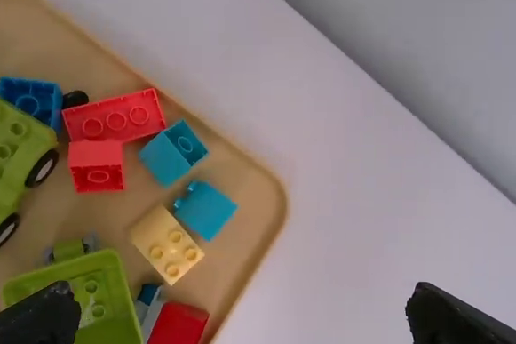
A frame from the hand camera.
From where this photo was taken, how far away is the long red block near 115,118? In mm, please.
Around 240 millimeters

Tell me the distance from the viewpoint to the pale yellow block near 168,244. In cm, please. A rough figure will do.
Around 24 centimeters

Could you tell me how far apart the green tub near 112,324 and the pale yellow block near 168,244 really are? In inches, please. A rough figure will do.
Around 2 inches

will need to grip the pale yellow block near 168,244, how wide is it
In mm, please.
Around 32 millimeters

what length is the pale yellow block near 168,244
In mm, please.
Around 49 millimeters

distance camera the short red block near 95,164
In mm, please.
Around 213 millimeters

